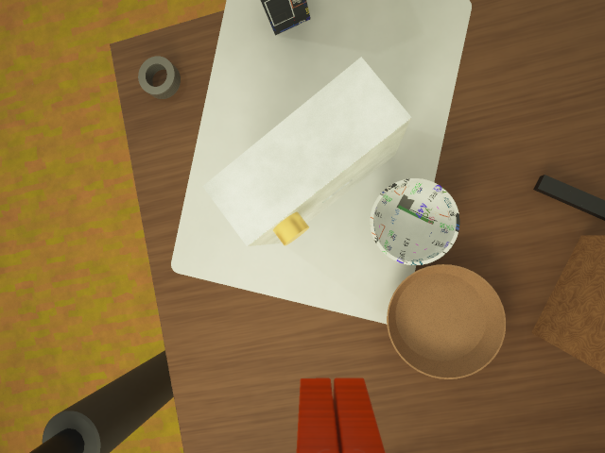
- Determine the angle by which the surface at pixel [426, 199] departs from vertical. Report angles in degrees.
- About 37 degrees.
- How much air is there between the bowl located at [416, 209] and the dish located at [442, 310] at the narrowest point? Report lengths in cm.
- About 0.9 centimeters.
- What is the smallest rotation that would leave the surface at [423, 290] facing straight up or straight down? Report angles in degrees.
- About 0 degrees.
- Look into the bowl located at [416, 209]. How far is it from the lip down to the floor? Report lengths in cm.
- About 5.1 centimeters.
